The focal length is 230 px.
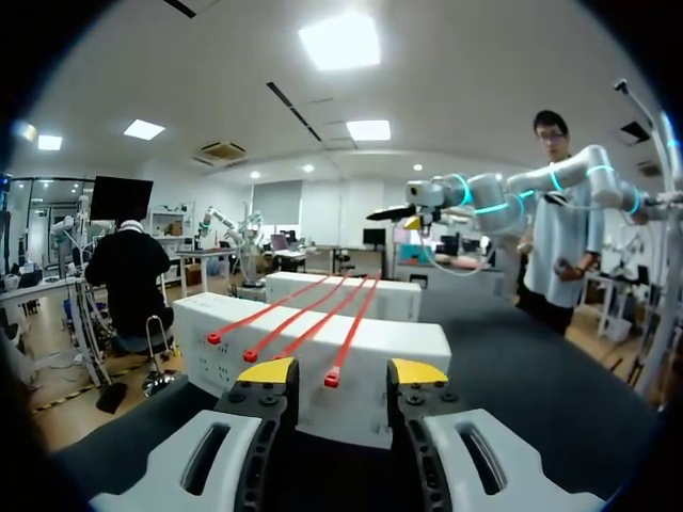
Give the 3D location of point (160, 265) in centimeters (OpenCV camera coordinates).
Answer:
(-106.8, 0.7, 97.6)

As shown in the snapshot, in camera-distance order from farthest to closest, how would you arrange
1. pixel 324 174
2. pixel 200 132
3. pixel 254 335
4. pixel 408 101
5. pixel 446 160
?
pixel 324 174
pixel 446 160
pixel 200 132
pixel 408 101
pixel 254 335

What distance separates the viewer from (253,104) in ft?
6.907

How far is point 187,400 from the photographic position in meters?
0.175

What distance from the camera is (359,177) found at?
5.175 meters

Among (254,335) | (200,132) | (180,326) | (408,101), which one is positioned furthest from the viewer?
(200,132)

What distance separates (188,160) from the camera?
3442 millimetres

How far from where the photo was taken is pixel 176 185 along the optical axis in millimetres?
3605

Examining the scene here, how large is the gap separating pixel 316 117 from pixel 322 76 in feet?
3.090

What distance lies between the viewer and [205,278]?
2.535 metres

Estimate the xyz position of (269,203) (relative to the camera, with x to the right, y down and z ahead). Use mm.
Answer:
(-2168, -1707, 5953)

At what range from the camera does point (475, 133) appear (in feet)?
8.426

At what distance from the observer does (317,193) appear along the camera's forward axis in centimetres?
556.0

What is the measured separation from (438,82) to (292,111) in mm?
1816

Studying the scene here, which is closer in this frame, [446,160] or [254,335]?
[254,335]

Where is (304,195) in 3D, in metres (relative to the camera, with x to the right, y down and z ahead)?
(-1.093, -1.779, 5.655)

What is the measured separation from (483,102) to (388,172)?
303.8cm

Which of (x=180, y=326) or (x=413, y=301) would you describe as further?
(x=413, y=301)

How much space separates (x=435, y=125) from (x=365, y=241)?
9.562ft

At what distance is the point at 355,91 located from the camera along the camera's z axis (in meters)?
1.997

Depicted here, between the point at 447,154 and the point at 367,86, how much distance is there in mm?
2208

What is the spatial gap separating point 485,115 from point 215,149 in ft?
14.276

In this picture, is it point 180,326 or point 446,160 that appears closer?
point 180,326
